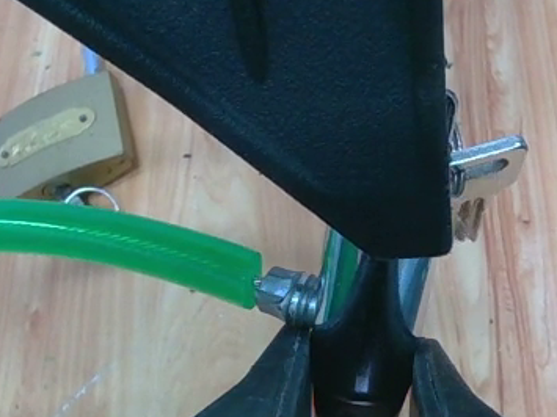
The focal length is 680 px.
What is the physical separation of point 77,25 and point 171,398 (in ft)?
0.653

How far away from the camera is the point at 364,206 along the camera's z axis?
0.093 m

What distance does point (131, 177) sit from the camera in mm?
310

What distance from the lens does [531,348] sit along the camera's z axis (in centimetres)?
21.5

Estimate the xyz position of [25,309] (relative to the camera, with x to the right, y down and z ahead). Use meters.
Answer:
(-0.107, 0.044, 0.303)

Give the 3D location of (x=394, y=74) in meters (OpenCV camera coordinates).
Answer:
(0.015, -0.017, 0.084)

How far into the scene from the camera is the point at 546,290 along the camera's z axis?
0.724 feet

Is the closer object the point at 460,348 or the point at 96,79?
the point at 460,348

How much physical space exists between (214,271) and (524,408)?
128 mm

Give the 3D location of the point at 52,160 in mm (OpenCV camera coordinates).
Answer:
(-95, -20, 306)

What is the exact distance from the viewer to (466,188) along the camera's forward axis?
111mm

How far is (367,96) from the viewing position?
0.086 meters

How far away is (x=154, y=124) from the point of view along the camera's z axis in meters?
0.316

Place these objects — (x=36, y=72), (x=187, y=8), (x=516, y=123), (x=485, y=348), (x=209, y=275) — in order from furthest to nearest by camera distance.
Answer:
(x=36, y=72) → (x=516, y=123) → (x=485, y=348) → (x=209, y=275) → (x=187, y=8)

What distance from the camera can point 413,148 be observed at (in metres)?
0.088

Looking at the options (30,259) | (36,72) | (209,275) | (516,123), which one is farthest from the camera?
(36,72)

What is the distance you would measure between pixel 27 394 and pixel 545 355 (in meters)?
0.206

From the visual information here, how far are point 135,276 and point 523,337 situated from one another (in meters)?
0.158

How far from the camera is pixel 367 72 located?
3.34 inches

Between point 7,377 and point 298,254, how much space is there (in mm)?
135

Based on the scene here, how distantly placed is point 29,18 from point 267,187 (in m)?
0.181

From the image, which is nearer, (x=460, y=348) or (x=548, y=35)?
(x=460, y=348)

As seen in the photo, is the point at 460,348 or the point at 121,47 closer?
the point at 121,47
